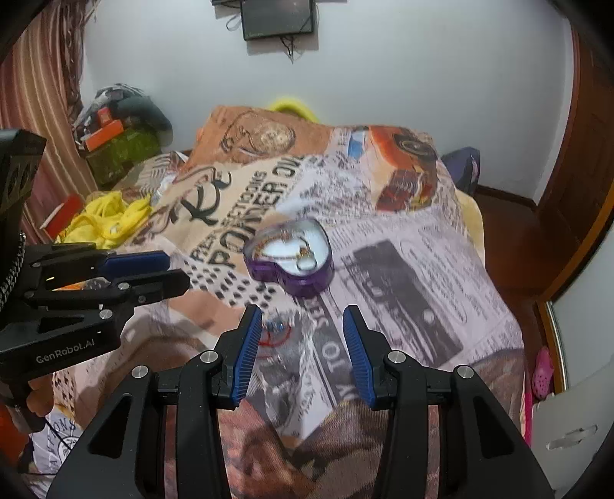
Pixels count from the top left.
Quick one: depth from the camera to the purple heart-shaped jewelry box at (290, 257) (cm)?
Around 25.6 cm
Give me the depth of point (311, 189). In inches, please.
Around 14.4 in
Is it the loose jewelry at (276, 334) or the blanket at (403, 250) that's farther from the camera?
The blanket
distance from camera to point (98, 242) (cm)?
Around 46.8 cm
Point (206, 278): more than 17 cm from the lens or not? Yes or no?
Yes
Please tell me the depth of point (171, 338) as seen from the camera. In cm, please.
Around 19.0 cm
